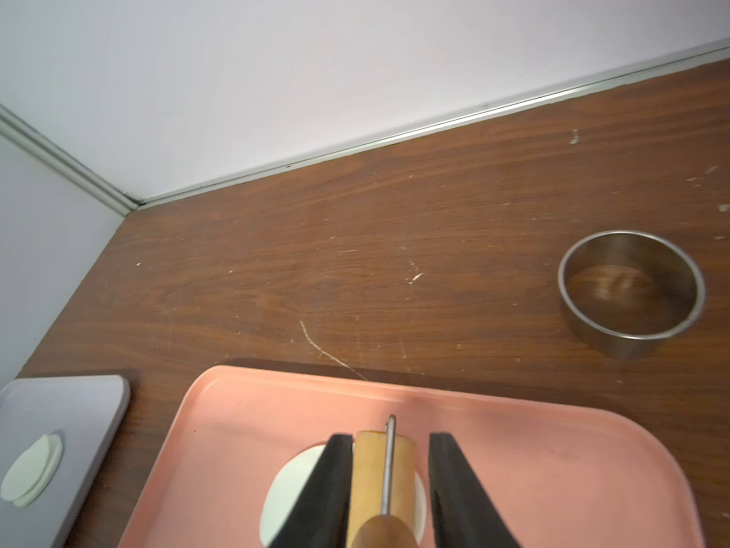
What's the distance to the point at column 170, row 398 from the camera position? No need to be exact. 34 centimeters
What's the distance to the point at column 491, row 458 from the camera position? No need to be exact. 19 centimeters
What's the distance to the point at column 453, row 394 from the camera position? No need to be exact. 22 centimeters
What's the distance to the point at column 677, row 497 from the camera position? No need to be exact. 15 centimeters
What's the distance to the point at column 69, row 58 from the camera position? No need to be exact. 45 centimeters
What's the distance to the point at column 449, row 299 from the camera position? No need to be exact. 27 centimeters
